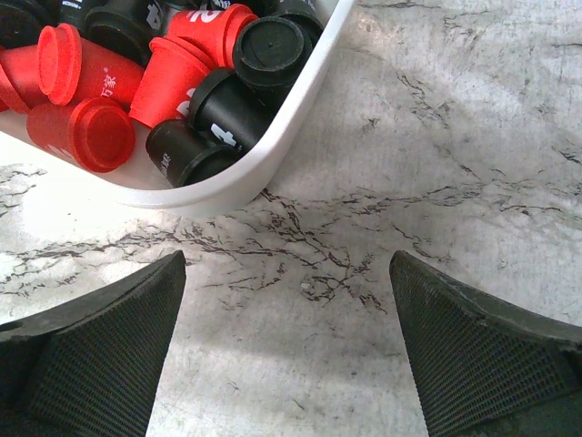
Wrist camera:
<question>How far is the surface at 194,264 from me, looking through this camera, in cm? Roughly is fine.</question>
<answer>18 cm from the camera.</answer>
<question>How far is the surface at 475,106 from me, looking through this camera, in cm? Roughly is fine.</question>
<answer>19 cm from the camera.</answer>
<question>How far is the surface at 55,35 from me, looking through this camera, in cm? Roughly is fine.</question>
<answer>16 cm from the camera.</answer>
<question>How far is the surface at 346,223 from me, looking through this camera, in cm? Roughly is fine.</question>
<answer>18 cm from the camera.</answer>
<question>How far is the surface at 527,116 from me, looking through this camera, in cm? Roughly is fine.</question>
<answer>19 cm from the camera.</answer>
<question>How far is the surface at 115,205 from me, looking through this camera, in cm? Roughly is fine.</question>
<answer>19 cm from the camera.</answer>
